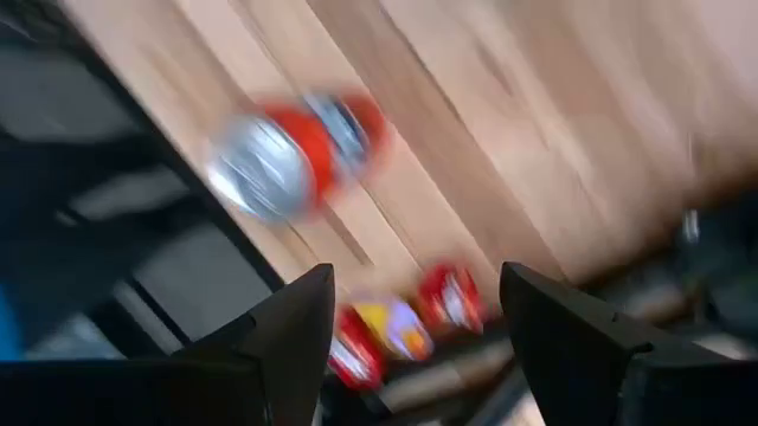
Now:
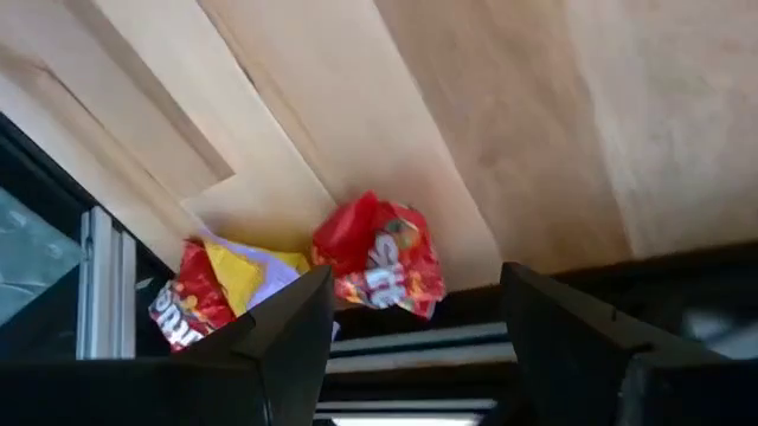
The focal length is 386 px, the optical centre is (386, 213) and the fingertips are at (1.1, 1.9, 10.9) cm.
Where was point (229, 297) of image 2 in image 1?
[373, 335]
